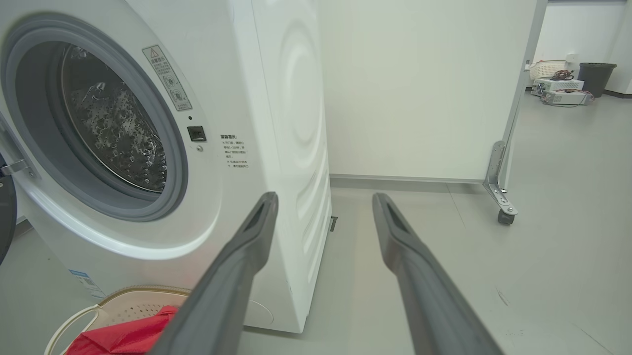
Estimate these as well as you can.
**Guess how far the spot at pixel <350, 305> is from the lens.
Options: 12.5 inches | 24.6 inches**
24.6 inches

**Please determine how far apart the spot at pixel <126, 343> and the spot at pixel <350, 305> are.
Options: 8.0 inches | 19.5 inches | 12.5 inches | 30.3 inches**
19.5 inches

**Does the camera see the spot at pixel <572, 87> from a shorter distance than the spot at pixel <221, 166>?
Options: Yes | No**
No

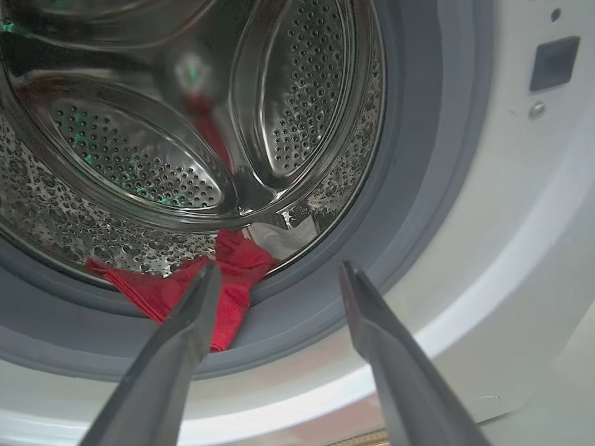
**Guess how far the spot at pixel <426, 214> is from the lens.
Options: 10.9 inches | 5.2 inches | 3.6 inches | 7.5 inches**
7.5 inches

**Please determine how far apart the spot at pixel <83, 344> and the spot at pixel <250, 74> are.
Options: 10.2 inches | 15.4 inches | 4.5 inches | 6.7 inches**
15.4 inches

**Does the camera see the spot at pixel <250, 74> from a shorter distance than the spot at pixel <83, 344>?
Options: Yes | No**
No

